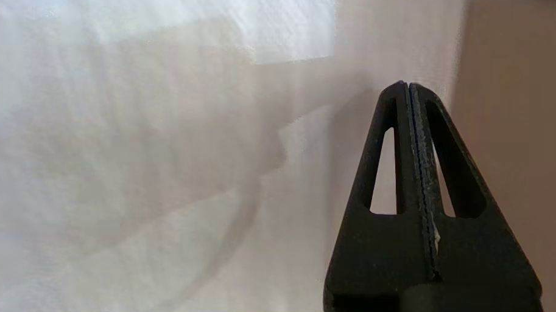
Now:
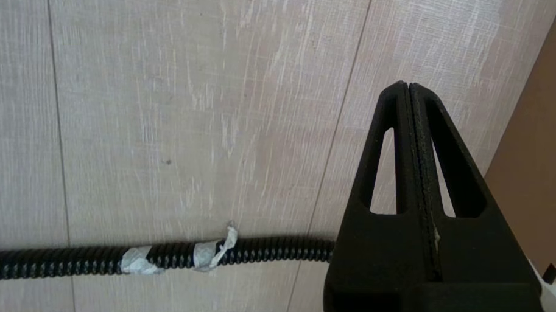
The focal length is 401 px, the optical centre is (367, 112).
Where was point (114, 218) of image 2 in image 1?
out of view
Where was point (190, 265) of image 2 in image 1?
out of view
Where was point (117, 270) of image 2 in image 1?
out of view
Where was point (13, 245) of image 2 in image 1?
out of view
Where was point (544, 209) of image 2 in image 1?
out of view
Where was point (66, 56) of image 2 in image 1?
out of view
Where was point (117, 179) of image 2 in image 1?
out of view
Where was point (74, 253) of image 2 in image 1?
out of view
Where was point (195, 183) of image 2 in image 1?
out of view
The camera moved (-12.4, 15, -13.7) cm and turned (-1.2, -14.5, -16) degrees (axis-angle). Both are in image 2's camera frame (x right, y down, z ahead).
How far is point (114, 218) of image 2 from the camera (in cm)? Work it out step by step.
In image 1: out of view, so can't triangulate
Depth ≈ 33.1 cm
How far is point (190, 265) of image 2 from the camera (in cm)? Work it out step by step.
In image 1: out of view, so can't triangulate
Depth ≈ 34.8 cm
